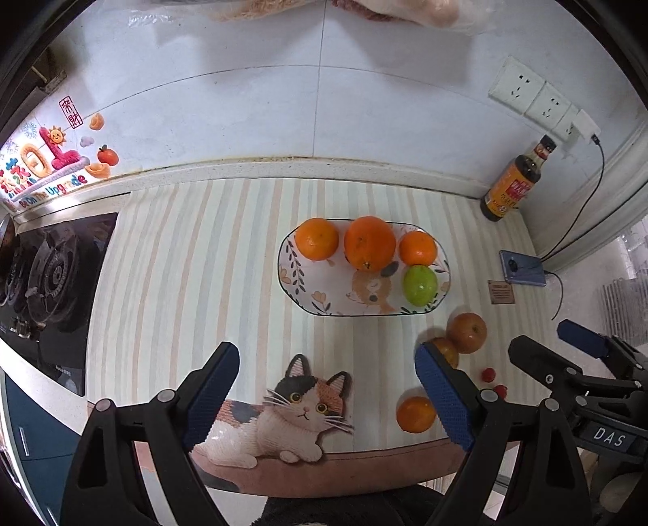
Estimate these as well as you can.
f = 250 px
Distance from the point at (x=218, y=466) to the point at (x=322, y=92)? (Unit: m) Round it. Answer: 0.57
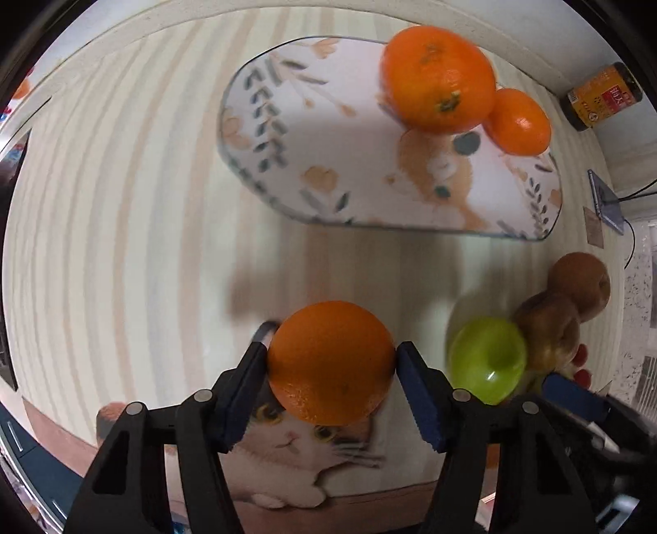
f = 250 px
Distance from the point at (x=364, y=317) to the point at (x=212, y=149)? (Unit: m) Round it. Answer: 0.15
